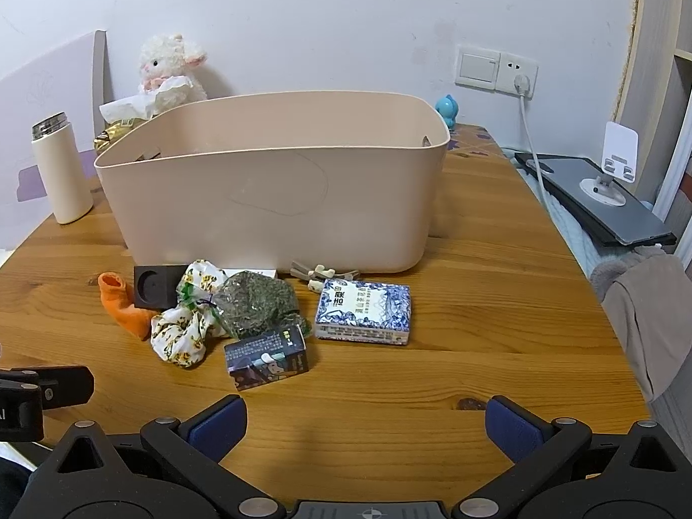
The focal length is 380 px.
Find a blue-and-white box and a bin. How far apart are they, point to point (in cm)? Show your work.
Blue-and-white box: at (363, 311), depth ≈ 25.0 cm
Bin: at (273, 196), depth ≈ 24.2 cm
Offset in the image plane ≈ 10.0 cm
Depth offset = 25.0 − 24.2 = 0.8 cm
Straight-line distance = √(offset in the image plane² + depth offset²) = √(10.0² + 0.8²) = 10.0 cm
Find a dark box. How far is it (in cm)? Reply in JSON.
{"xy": [268, 357], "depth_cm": 22.0}
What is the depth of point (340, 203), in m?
0.25
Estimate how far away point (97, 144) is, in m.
0.51
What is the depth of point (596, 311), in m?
0.29
